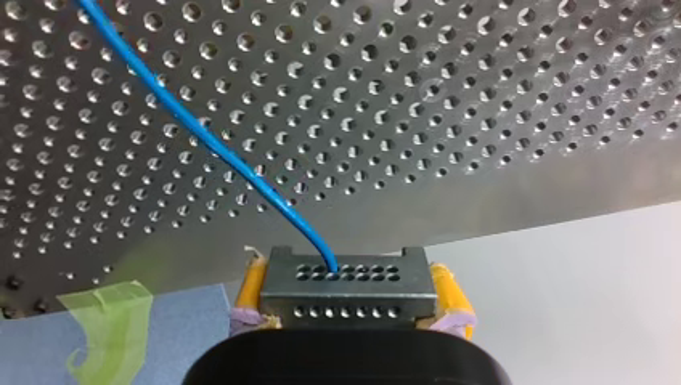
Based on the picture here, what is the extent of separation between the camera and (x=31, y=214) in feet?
1.06

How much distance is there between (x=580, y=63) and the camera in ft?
0.86

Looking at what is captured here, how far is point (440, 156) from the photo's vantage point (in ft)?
0.99

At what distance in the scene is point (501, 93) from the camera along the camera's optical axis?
0.897 ft

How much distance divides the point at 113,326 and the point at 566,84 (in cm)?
37.5

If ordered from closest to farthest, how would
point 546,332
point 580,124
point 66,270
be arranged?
point 580,124
point 66,270
point 546,332

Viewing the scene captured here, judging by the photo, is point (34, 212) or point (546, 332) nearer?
point (34, 212)

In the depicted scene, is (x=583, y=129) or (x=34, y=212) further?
(x=34, y=212)

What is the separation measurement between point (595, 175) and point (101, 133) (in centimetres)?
30.7

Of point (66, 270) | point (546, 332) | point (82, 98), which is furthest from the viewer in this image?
point (546, 332)

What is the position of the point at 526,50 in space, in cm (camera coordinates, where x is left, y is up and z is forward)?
(-9.7, 8.2, 25.7)

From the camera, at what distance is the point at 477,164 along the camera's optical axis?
12.09 inches

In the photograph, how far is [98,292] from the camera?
1.235 ft

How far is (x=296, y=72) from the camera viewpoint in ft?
0.86

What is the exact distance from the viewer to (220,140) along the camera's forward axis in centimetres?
28.6

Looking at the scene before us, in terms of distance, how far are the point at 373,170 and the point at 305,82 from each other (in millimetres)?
74

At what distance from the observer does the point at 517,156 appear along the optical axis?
0.30m

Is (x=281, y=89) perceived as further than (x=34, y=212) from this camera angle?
No

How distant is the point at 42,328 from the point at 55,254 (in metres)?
0.22

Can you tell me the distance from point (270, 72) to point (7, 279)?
0.879 ft

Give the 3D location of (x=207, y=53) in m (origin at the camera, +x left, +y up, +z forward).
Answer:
(0.070, 0.079, 0.252)

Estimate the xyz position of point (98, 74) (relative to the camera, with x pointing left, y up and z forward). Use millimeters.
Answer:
(130, 70, 258)

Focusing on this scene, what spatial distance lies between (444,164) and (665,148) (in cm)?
13.9
